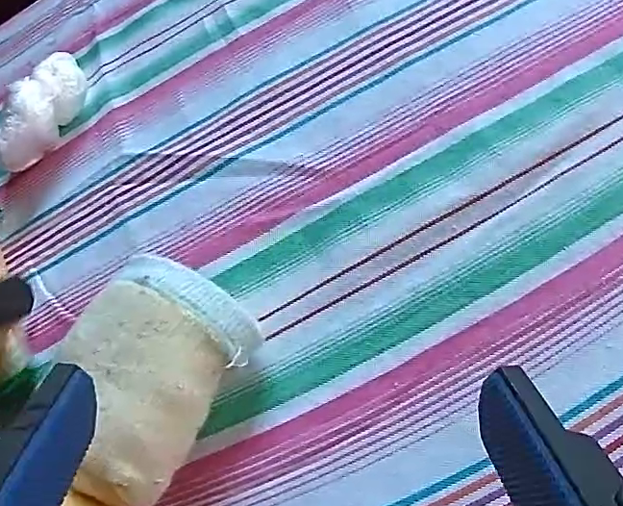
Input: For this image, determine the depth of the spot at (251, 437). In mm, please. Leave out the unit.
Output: 185
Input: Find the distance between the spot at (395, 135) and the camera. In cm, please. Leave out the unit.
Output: 22
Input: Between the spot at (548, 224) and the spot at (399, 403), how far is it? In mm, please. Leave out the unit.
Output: 75
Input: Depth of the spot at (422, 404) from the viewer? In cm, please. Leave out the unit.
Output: 17
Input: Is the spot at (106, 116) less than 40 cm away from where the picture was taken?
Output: Yep
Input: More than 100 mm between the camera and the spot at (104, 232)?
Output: Yep
